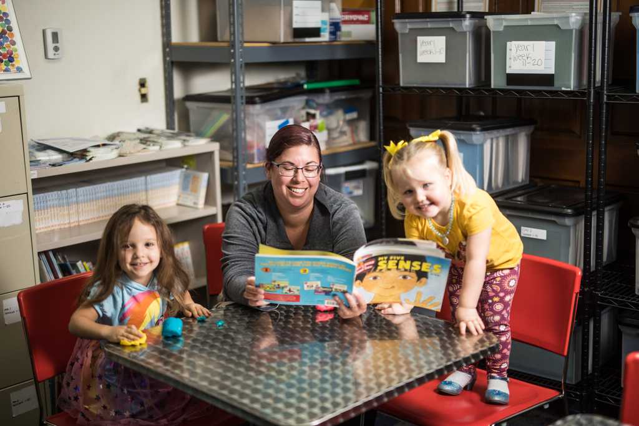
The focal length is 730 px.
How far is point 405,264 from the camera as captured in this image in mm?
1690

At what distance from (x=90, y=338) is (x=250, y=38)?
1.72 meters

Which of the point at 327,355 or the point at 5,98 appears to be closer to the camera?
the point at 327,355

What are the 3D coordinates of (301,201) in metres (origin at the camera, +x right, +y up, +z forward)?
(-0.05, 0.03, 2.03)

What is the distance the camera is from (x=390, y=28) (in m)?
3.60

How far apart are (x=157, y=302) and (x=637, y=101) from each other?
165 cm

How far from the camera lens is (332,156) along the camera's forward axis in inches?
134

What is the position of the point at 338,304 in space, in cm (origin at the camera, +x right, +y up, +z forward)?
(4, -22, 171)

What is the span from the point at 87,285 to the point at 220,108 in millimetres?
1412

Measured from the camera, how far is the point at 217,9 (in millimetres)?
3209

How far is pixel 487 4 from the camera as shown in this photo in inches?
125

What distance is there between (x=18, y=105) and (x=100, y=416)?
1.09 meters

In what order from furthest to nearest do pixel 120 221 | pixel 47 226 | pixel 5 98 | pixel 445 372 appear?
1. pixel 47 226
2. pixel 5 98
3. pixel 120 221
4. pixel 445 372

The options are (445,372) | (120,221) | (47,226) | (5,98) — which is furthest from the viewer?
(47,226)

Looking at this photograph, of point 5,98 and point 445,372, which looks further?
point 5,98

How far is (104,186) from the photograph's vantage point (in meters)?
2.87

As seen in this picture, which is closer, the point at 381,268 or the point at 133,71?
the point at 381,268

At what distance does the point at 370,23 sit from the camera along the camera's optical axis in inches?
141

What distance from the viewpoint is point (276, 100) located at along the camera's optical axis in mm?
3178

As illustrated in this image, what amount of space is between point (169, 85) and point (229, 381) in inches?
83.2

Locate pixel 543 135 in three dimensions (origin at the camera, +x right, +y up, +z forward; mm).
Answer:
(961, 332, 3129)

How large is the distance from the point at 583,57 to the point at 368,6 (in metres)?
1.36

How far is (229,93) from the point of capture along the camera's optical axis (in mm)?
3201
